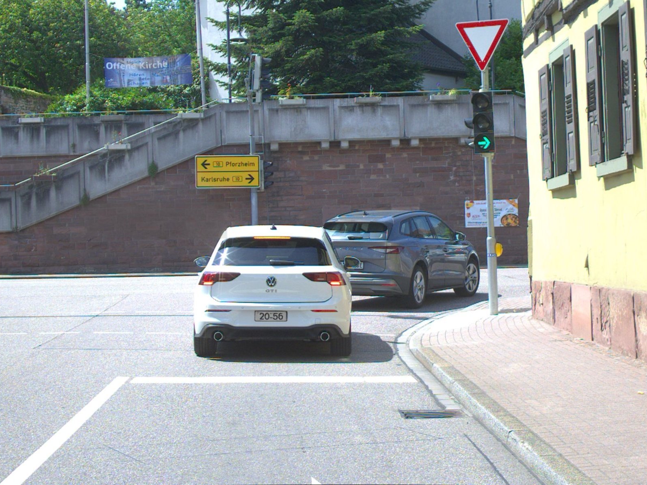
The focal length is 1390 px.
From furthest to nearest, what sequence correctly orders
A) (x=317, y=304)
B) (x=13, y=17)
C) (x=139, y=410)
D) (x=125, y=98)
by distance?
(x=13, y=17) → (x=125, y=98) → (x=317, y=304) → (x=139, y=410)

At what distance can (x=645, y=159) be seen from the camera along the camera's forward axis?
12.5 metres

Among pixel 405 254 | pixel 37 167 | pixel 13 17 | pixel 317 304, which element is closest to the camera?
pixel 317 304

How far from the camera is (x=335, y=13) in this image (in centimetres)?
4829

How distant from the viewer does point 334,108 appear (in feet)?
142

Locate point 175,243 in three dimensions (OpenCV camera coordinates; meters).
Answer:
(-4.68, 0.02, 43.78)

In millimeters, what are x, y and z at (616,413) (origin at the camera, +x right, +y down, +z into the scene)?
(2062, 1197, 9725)

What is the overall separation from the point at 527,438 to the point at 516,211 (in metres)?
35.4

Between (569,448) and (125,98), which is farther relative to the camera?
(125,98)

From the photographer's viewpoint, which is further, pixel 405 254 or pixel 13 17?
pixel 13 17

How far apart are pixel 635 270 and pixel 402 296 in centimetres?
974

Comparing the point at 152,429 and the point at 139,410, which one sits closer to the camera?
the point at 152,429

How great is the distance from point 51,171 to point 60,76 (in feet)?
67.7

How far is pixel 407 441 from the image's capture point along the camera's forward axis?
9545 millimetres

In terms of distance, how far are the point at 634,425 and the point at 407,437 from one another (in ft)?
5.11

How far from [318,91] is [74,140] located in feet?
28.9

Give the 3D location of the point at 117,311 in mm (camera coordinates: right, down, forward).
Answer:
(-3307, 1091, 22275)

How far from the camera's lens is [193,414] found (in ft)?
35.2

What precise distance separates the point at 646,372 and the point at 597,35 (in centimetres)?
426

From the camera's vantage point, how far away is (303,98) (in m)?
49.8

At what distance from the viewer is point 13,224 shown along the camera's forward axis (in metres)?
43.6

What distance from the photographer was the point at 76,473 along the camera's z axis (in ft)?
27.4

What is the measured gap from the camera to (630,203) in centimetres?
1349
